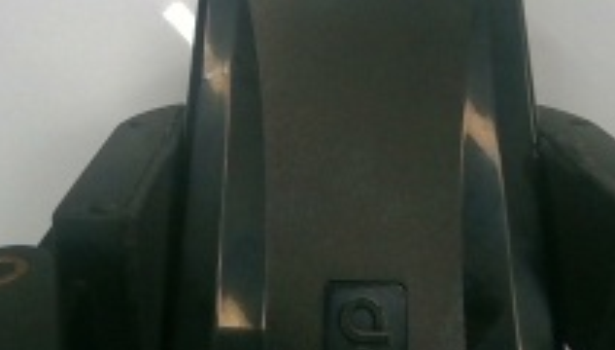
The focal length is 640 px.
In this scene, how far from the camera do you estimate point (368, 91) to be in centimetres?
8.8

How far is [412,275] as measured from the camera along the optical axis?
3.07 inches

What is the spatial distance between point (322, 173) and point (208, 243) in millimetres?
17

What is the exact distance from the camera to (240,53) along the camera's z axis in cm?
9.0

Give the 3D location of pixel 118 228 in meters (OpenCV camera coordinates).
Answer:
(-0.020, 0.006, 0.068)

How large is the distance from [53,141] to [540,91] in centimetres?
9.7

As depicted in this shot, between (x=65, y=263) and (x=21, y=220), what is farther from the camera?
(x=21, y=220)

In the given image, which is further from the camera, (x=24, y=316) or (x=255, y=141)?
(x=255, y=141)

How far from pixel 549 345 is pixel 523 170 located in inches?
0.90

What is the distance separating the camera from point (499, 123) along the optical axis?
8.8 centimetres

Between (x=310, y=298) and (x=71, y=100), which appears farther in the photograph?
(x=71, y=100)

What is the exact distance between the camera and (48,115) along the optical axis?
4.93 inches

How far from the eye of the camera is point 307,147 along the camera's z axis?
8.4 cm

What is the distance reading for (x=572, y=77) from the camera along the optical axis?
12.9 centimetres

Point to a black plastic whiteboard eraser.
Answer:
(359, 234)

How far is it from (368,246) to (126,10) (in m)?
0.084

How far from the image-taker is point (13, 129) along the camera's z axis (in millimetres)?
124

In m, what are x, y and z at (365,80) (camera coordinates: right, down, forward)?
(0.008, -0.013, 0.088)
